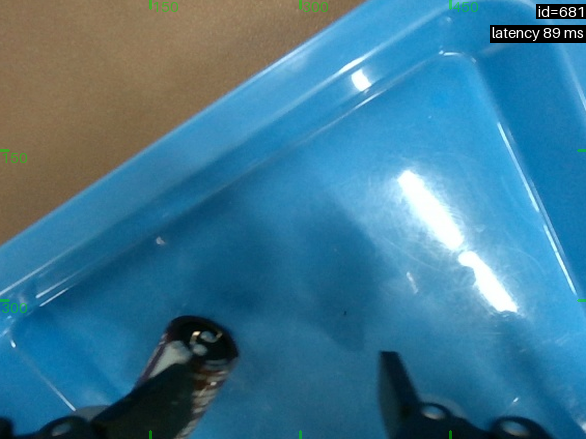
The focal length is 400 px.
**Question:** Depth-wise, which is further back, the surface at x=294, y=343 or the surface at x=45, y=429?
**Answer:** surface at x=294, y=343

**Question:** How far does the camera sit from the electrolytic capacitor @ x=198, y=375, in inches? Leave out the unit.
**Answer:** 5.9

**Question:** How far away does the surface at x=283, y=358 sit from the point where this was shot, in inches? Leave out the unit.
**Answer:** 6.8

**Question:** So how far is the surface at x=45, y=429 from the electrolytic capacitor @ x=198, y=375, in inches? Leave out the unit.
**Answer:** 2.1

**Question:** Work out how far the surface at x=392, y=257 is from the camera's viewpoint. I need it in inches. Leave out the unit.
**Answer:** 6.3

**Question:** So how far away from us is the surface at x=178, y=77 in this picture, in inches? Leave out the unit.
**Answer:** 5.7

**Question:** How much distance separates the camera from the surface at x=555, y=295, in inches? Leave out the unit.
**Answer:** 6.4

